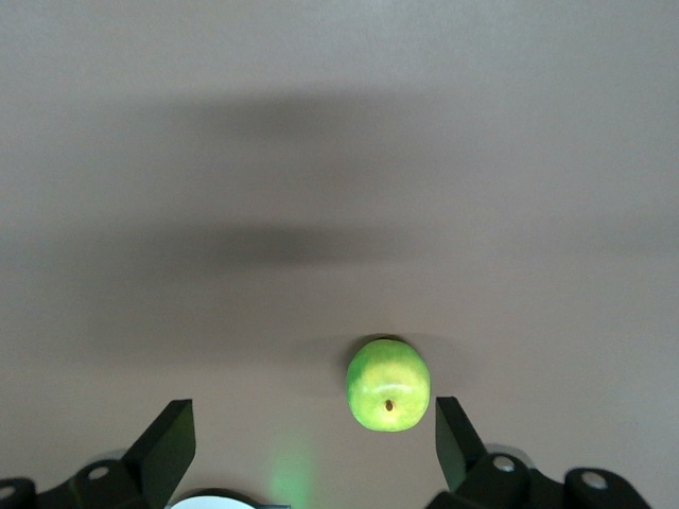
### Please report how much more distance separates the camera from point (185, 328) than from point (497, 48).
12.3 cm

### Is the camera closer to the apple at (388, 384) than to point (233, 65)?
no

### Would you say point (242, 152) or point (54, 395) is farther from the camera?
point (54, 395)

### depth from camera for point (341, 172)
33.6 cm

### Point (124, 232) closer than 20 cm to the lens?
no

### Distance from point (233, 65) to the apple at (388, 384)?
28.8 cm

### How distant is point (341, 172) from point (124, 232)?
20.3 cm

